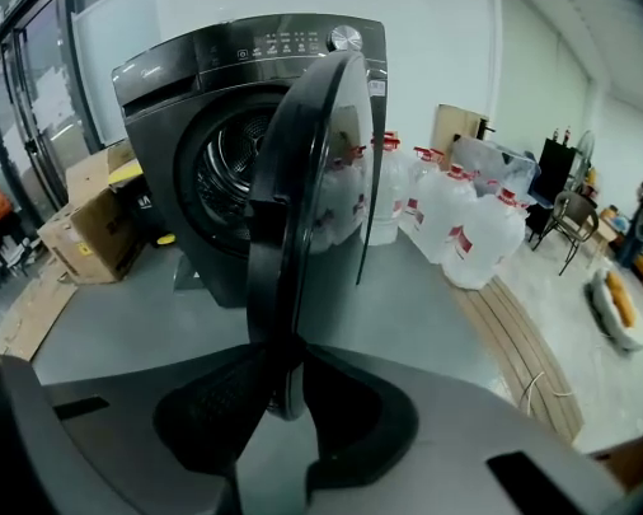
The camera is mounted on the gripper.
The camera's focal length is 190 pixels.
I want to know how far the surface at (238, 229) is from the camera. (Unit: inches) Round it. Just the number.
20

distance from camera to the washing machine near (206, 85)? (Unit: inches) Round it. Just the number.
9

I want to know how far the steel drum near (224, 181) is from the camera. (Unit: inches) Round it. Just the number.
16

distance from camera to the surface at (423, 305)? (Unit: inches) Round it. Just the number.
29

